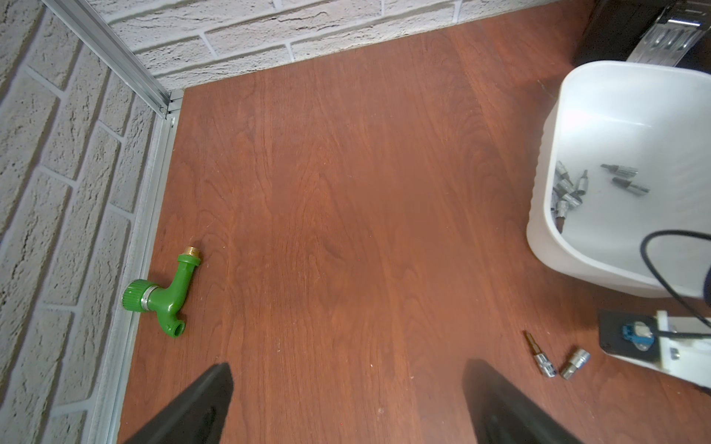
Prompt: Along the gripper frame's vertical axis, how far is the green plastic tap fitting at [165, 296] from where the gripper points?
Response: down: 130 mm

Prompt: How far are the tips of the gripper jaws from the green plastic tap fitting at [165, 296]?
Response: 326 mm

